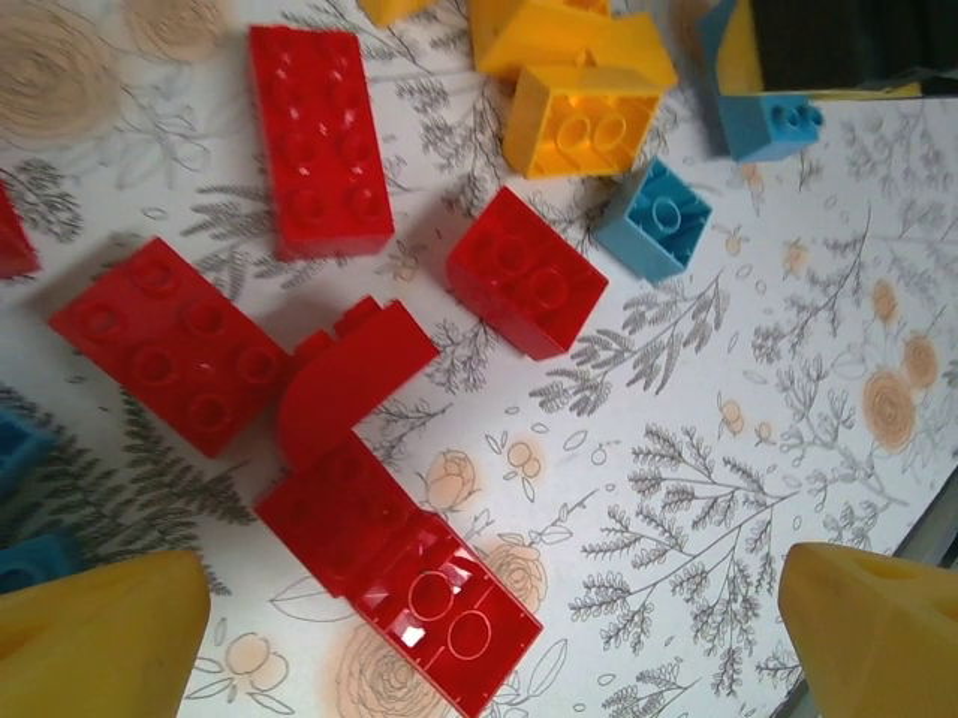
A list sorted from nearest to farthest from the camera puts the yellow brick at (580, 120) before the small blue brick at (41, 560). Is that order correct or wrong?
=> wrong
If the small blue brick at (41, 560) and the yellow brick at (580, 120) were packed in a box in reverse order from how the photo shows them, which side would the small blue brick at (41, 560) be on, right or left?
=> right
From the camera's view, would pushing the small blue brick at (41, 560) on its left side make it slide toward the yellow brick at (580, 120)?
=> yes
